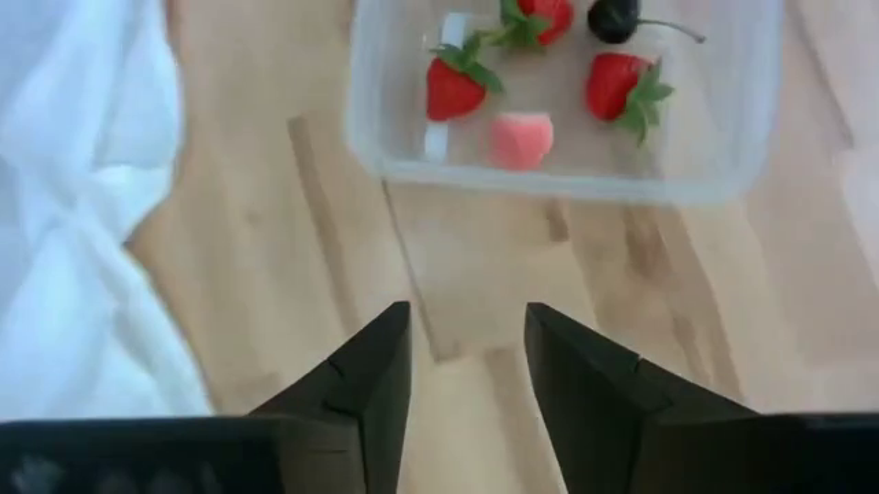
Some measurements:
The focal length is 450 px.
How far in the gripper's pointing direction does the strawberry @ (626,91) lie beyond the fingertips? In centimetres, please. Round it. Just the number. 14
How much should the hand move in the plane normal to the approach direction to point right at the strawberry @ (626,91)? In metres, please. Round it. right by 0.08, up by 0.05
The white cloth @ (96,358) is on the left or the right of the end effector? left
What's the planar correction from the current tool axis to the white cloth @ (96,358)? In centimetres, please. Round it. left by 21, down by 9
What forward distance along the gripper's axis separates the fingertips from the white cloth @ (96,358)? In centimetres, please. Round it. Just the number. 12
